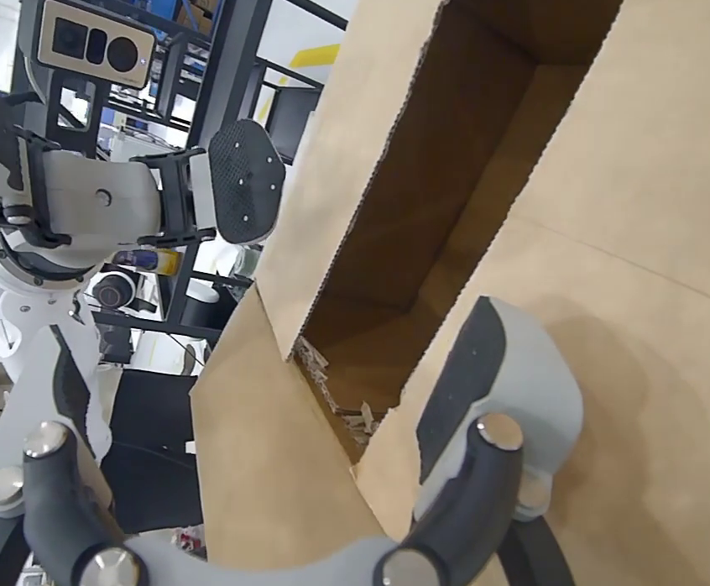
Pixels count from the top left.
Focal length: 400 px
Which is farther from the spot the photo was taken from, the spot at pixel (76, 415) or the spot at pixel (498, 72)?
Probably the spot at pixel (498, 72).
Which is farther from the spot the photo was taken from, the spot at pixel (518, 522) or the spot at pixel (503, 119)?
Probably the spot at pixel (503, 119).
Which is farther from the spot the photo was taken from, the spot at pixel (687, 284) or the spot at pixel (514, 231)?
Probably the spot at pixel (514, 231).
How much distance separates the camera from the spot at pixel (672, 537)? Use mm. A rough figure will do.
The depth is 97 mm.
Distance, the spot at pixel (76, 415) to the spot at pixel (672, 537)? Use mm. A rough figure will do.
I'd say 134 mm.
How far are the spot at pixel (518, 522) and the spot at pixel (503, 119) from each other? Use mm. A rough figure will do.
Looks like 327 mm.
